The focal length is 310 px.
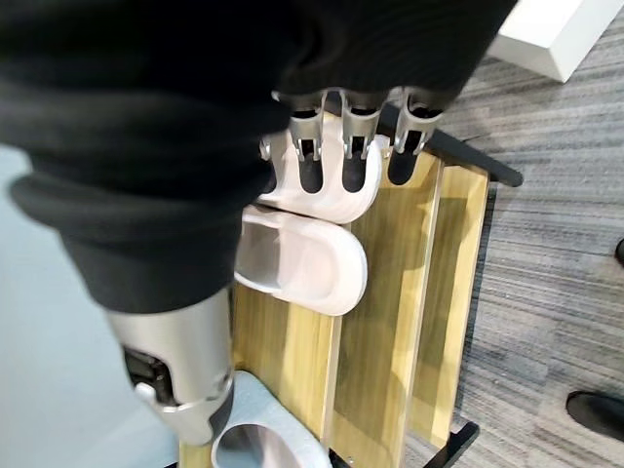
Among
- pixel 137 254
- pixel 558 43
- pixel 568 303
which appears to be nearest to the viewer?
pixel 137 254

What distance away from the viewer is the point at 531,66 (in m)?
0.514

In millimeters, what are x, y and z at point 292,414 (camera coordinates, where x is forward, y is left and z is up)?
(376, 5, -201)

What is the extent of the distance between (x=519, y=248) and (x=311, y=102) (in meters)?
0.615

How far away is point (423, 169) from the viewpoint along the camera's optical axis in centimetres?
41.9

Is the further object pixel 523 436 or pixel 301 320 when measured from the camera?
pixel 523 436

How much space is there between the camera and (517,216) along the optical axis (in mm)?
576

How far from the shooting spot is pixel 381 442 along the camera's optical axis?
47.6cm

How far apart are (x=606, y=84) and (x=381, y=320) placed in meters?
0.517

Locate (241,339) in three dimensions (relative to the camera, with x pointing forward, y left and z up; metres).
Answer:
(0.471, 0.086, -0.138)

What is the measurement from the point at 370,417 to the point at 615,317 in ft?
1.369

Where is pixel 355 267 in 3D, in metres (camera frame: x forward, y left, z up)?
(0.272, -0.052, -0.016)

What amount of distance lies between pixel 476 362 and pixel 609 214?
0.348 metres

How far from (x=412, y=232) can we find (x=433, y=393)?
0.359 m

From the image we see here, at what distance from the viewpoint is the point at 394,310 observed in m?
0.459

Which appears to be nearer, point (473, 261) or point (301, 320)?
point (301, 320)

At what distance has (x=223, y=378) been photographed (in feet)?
0.251

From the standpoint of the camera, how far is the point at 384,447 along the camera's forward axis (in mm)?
473

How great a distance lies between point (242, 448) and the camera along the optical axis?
407 mm

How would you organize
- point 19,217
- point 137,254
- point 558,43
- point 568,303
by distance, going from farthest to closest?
point 568,303, point 558,43, point 19,217, point 137,254

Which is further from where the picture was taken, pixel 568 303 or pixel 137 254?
pixel 568 303

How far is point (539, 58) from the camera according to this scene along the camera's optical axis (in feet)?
1.537

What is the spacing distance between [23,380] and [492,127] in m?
0.830
